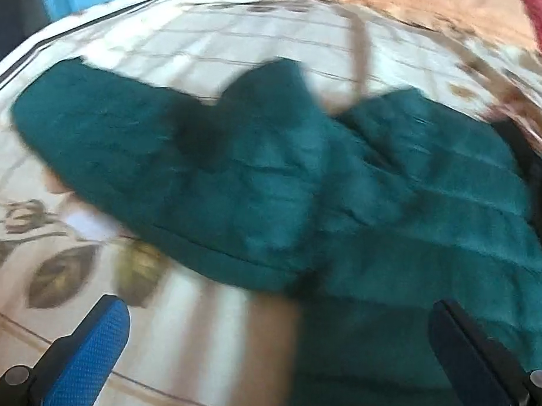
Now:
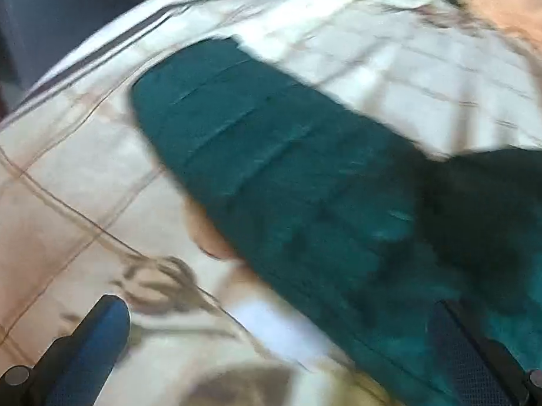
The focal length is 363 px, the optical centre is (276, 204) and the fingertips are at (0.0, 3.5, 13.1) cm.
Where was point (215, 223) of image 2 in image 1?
[59, 174]
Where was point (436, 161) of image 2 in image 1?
[209, 105]
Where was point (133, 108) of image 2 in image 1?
[13, 119]
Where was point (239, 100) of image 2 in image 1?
[76, 97]
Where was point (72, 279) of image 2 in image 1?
out of view
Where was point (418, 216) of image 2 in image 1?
[173, 136]
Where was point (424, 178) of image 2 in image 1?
[186, 114]
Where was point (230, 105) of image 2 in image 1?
[70, 101]
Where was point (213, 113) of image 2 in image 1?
[62, 109]
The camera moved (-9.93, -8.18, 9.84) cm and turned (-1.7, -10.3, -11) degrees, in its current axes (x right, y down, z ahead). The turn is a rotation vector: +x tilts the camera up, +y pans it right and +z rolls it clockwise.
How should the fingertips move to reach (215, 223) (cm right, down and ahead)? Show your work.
Same point in image 1: (59, 174)
Lens distortion: too large to triangulate
Depth by eye ≈ 21.5 cm
Right of the camera = (x − centre x) × depth / focal length = (215 − 276) × 21.5 / 363 = -3.6 cm
Down from the camera = (y − centre y) × depth / focal length = (223 − 204) × 21.5 / 363 = 1.1 cm
Offset = (right, down, depth) − fingertips = (-3.6, 1.1, 21.5) − (0.0, 3.5, 13.1) = (-3.6, -2.4, 8.4) cm
Between the fingers? no
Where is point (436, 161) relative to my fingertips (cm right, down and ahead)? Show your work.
Same point in image 1: (209, 105)
Lens distortion: too large to triangulate
Depth by eye ≈ 22.4 cm
Right of the camera ≈ 10.6 cm
Down from the camera ≈ -2.8 cm
Offset = (right, down, depth) − fingertips = (10.6, -2.8, 22.4) − (0.0, 3.5, 13.1) = (10.6, -6.3, 9.3) cm
Between the fingers? no
